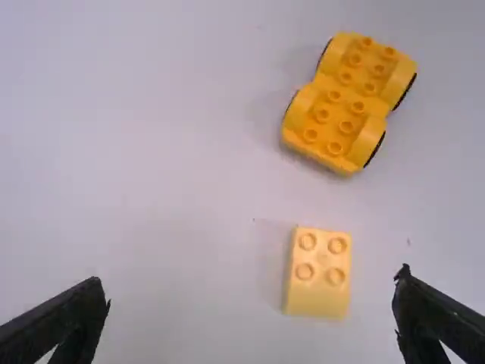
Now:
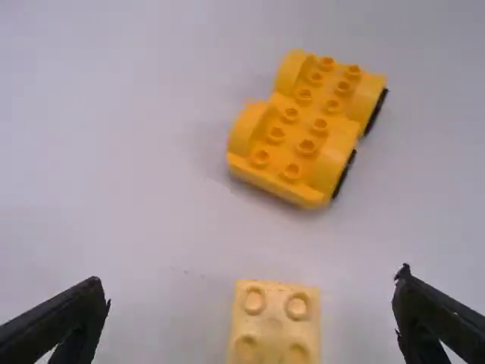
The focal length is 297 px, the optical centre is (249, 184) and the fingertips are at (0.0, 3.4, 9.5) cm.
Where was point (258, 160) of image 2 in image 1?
[309, 138]
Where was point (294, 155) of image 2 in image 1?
[336, 134]
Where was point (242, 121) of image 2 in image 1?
[298, 106]
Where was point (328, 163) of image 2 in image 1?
[363, 143]
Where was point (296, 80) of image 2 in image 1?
[340, 63]
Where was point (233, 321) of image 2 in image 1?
[293, 255]
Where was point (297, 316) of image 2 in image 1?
[337, 251]
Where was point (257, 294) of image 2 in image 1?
[309, 237]
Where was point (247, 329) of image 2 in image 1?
[304, 260]
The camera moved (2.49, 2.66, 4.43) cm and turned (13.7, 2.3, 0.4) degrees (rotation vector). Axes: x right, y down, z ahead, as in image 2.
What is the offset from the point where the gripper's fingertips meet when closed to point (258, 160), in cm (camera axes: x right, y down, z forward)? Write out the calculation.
In image 1: (309, 138)
Lens distortion: small
Corrected for the turn = (309, 138) rotated by (-13.7, -2.3, -0.4) degrees = (296, 209)
Disparity in y = 209 - 160 = 49 px
Pixels from centre = 209 - 184 = 25 px
Depth = (focal length * move down - pixels from centre * move ahead) / disparity = (297 * 2.66 - 25 * 4.43) / 49 = (790.02 - 110.75) / 49 = 679.27 / 49 = 13.9 cm
Right of the camera = (x - centre x) * depth / focal length = (258 - 249) * 13.9 / 297 = 0.4 cm
Down from the camera = (y - centre y) * depth / focal length = (160 - 184) * 13.9 / 297 = -1.1 cm
From the fingertips = (right, down, depth) - fingertips = (0.4, -1.1, 13.9) - (0.0, 3.4, 9.5) = (0.4, -4.5, 4.4) cm
Between the fingers? no
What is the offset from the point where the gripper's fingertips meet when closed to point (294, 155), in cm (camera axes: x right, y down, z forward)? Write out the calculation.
In image 1: (336, 134)
Lens distortion: small
Corrected for the turn = (336, 134) rotated by (-13.7, -2.3, -0.4) degrees = (322, 205)
Disparity in y = 205 - 155 = 50 px
Pixels from centre = 205 - 184 = 21 px
Depth = (focal length * move down - pixels from centre * move ahead) / disparity = (297 * 2.66 - 21 * 4.43) / 50 = (790.02 - 93.03) / 50 = 696.99 / 50 = 13.9 cm
Right of the camera = (x - centre x) * depth / focal length = (294 - 249) * 13.9 / 297 = 2.1 cm
Down from the camera = (y - centre y) * depth / focal length = (155 - 184) * 13.9 / 297 = -1.4 cm
From the fingertips = (right, down, depth) - fingertips = (2.1, -1.4, 13.9) - (0.0, 3.4, 9.5) = (2.1, -4.8, 4.4) cm
Between the fingers? no
